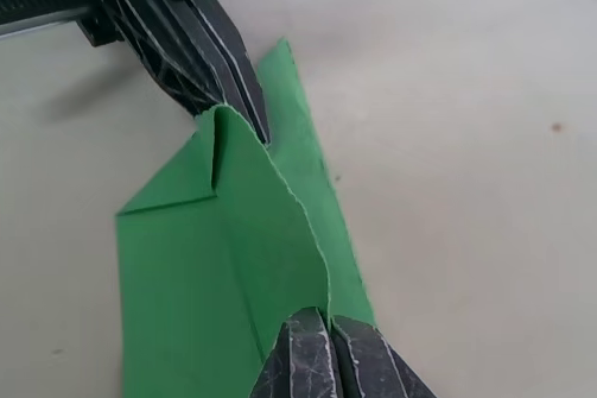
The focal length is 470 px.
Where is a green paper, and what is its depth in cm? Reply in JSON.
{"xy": [233, 240], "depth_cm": 14.4}
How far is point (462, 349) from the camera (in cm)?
13.6
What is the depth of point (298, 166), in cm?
16.2
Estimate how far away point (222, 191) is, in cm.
14.8
